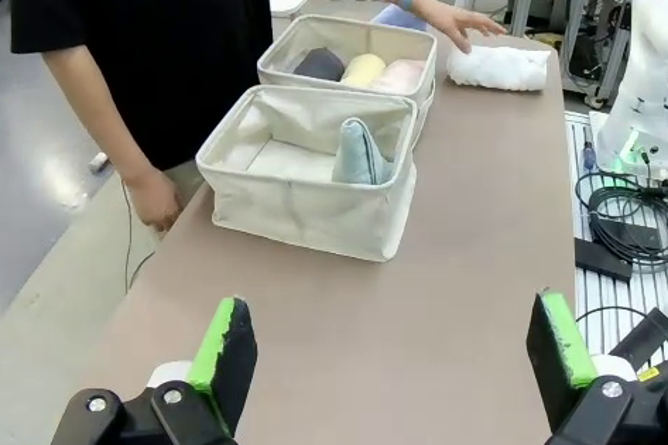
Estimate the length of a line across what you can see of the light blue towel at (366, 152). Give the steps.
Real span ≈ 6.6 cm
Opposite edges: (360, 184), (370, 133)
Apparent span = √((370 − 360)² + (184 − 133)²) = 52 px
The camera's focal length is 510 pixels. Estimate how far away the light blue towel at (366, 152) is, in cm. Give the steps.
Distance = focal length × real span ÷ apparent span = 510 × 6.6 ÷ 52 = 64.7 cm
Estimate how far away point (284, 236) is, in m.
0.709
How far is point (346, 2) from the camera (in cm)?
385.7
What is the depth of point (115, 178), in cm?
204.3
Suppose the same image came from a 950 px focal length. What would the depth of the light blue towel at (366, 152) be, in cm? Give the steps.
Distance = focal length × real span ÷ apparent span = 950 × 6.6 ÷ 52 = 120.6 cm
